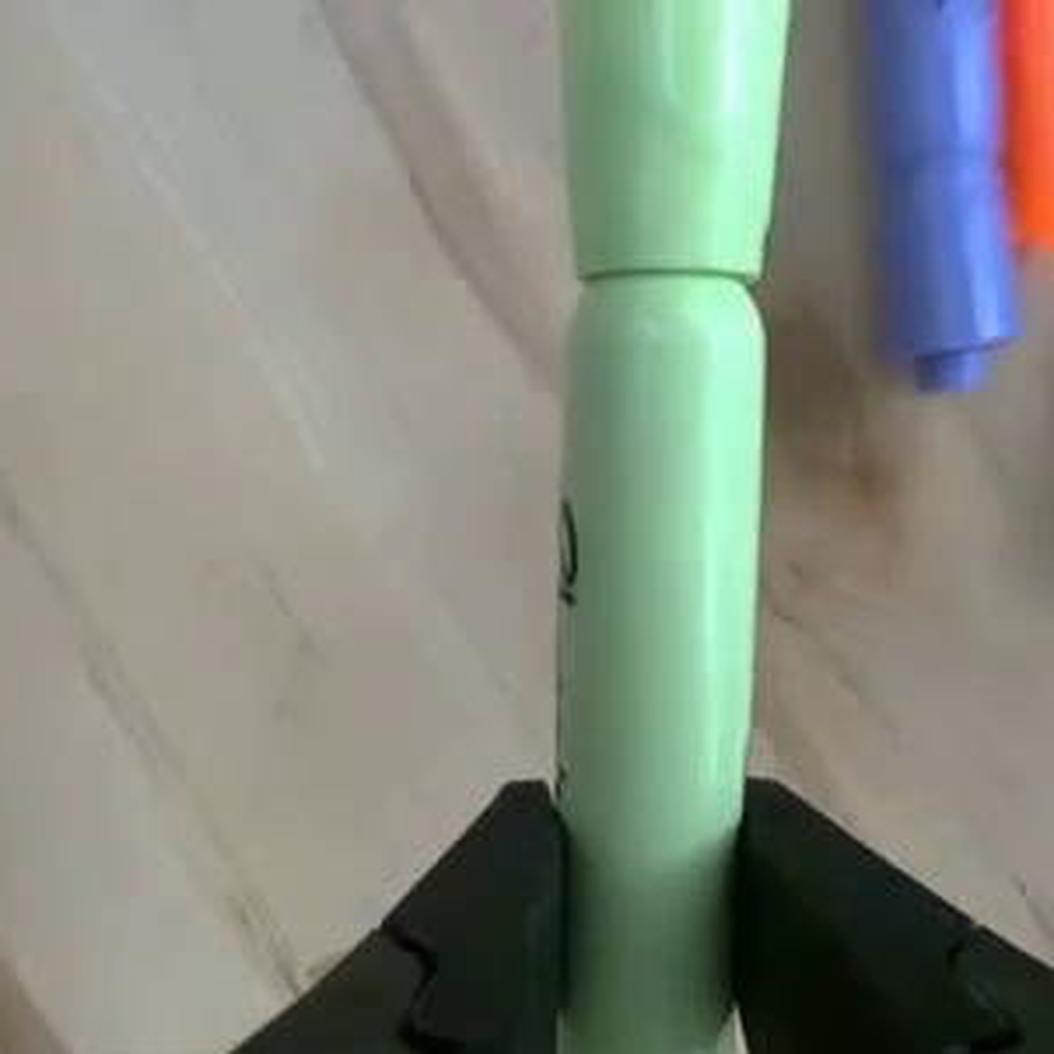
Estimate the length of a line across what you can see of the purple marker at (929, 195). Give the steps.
True span ≈ 1.6 cm
Opposite edges: (879, 198), (1001, 191)
Span in the image = sqrt((1001 - 879)^2 + (198 - 191)^2) = 122 px
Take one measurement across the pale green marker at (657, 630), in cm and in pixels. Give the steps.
True span ≈ 1.5 cm
Opposite edges: (561, 629), (750, 631)
Span in the image = sqrt((750 - 561)^2 + (631 - 629)^2) = 189 px
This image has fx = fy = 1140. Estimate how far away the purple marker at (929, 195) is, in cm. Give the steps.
Depth = focal length * true span / span in the image = 1140 * 1.6 / 122 = 15.0 cm
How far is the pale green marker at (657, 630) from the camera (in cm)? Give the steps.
Depth = focal length * true span / span in the image = 1140 * 1.5 / 189 = 9.0 cm
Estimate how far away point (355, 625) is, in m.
0.174
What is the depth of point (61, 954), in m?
0.187
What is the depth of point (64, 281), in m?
0.170
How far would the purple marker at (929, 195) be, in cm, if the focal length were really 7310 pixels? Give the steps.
Depth = focal length * true span / span in the image = 7310 * 1.6 / 122 = 95.9 cm
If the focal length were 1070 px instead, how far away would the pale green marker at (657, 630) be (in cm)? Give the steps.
Depth = focal length * true span / span in the image = 1070 * 1.5 / 189 = 8.5 cm
